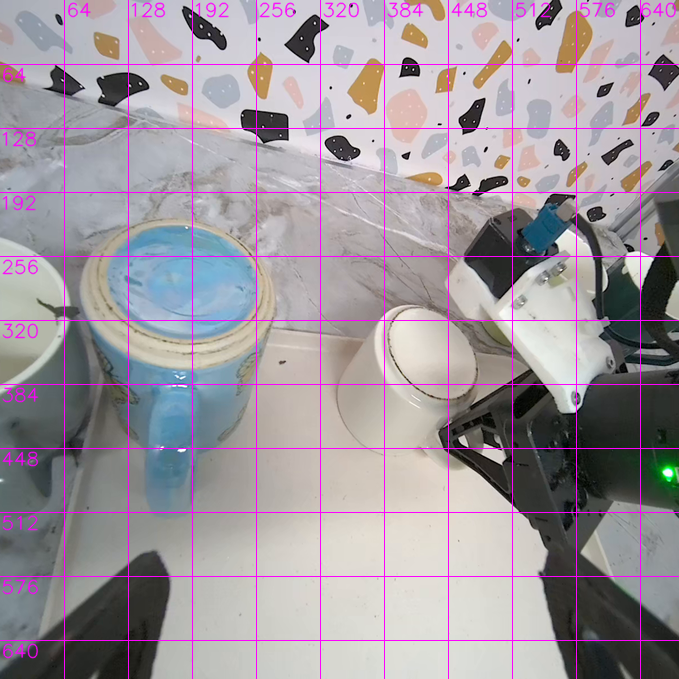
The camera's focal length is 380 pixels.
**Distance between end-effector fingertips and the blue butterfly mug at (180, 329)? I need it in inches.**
4.7 in.

